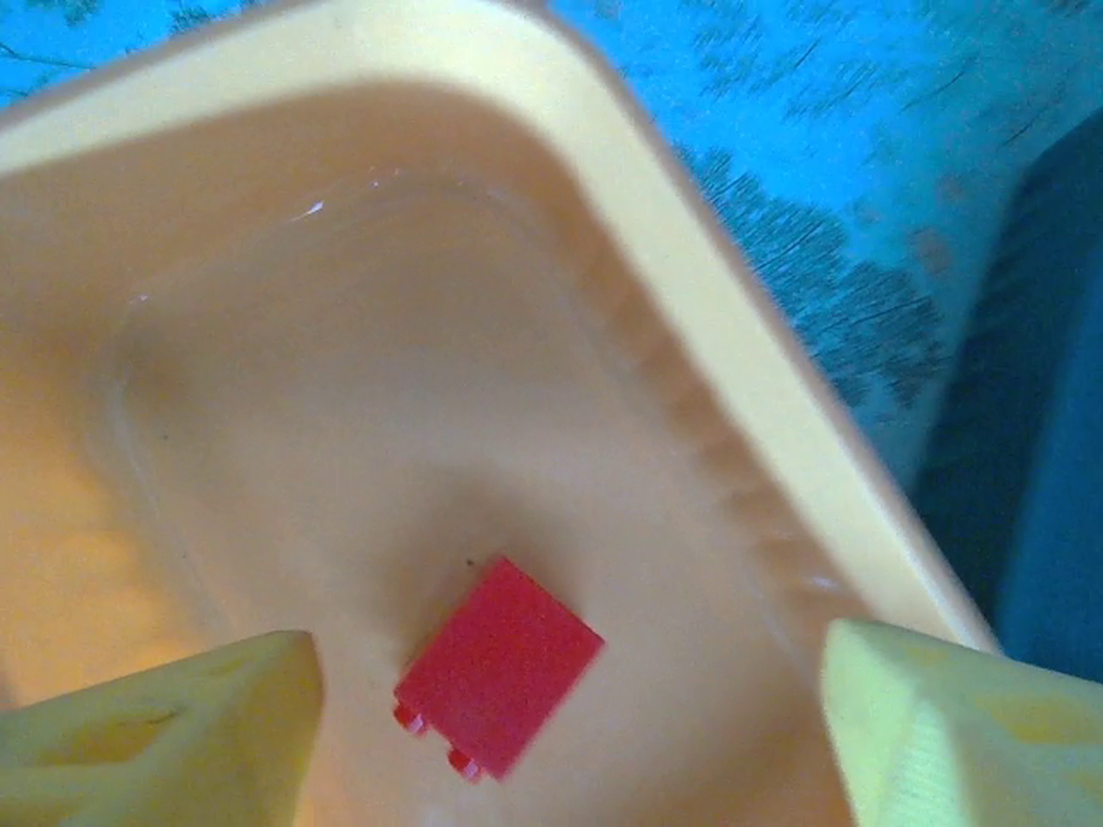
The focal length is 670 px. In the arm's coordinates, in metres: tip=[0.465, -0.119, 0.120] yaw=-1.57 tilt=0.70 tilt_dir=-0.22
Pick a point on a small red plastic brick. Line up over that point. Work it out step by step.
Small red plastic brick: at (500, 665)
Where the gripper would land: (519, 626)
Offset right in the image ≈ -0.004 m
Offset up in the image ≈ -0.008 m
Image right, in the arm's axes = (cos(yaw), sin(yaw)) = (cos(-1.57), sin(-1.57)) = (0.001, -1.000)
Image up, in the arm's axes = (-sin(yaw), cos(yaw)) = (1.000, 0.001)
Move = offset right × image right + offset up × image up = -0.004 × (0.001, -1.000) + (-0.008) × (1.000, 0.001) = (-0.008, 0.004) m
New position = tip + move = (0.465, -0.119) + (-0.008, 0.004) = (0.457, -0.115) m
Length of the move = √((-0.008)² + 0.004²) = 0.009 m
Lined up before moving (within 0.02 m)? 0.009 < 0.02, so yes
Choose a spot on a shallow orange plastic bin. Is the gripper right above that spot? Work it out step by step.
Shallow orange plastic bin: at (690, 293)
Where the gripper would land: (519, 626)
Offset right in the image ≈ 0.037 m
Offset up in the image ≈ 0.074 m
Image right, in the arm's axes = (cos(yaw), sin(yaw)) = (cos(-1.57), sin(-1.57)) = (0.001, -1.000)
Image up, in the arm's axes = (-sin(yaw), cos(yaw)) = (1.000, 0.001)
Move = offset right × image right + offset up × image up = 0.037 × (0.001, -1.000) + 0.074 × (1.000, 0.001) = (0.074, -0.037) m
New position = tip + move = (0.465, -0.119) + (0.074, -0.037) = (0.539, -0.156) m
Length of the move = √(0.074² + (-0.037)²) = 0.083 m
Lined up (within 0.02 m)? 0.083 ≥ 0.02, so no
